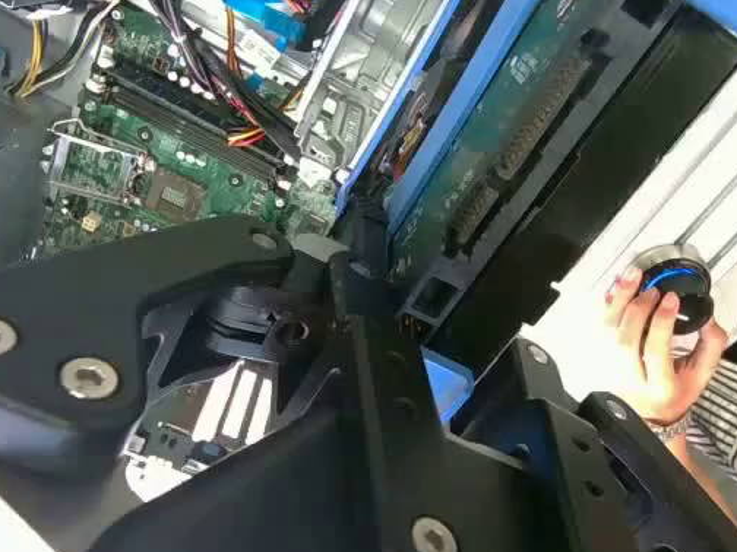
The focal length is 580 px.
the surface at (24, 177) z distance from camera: 42 centimeters
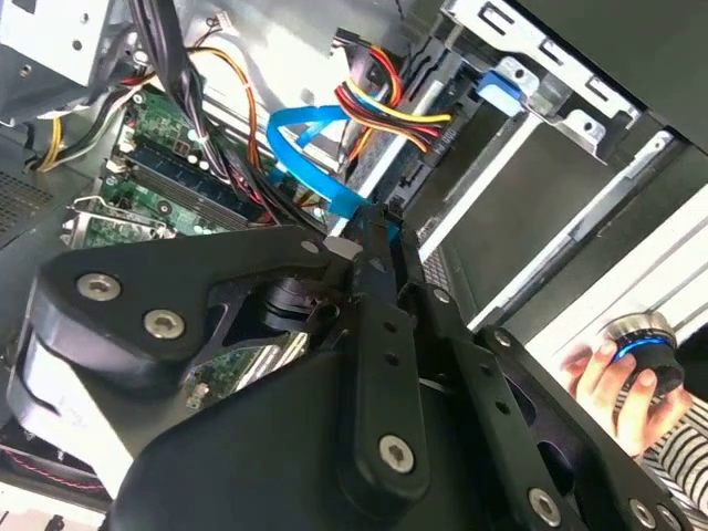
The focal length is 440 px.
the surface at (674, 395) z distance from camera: 41 centimeters
